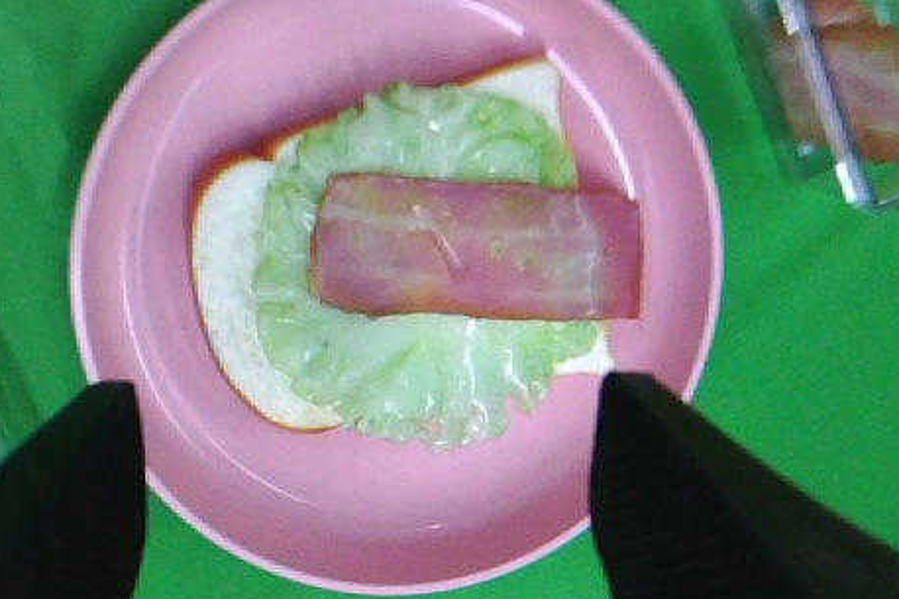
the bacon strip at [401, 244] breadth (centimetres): 4.3
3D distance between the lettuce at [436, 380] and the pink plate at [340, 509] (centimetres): 5.9
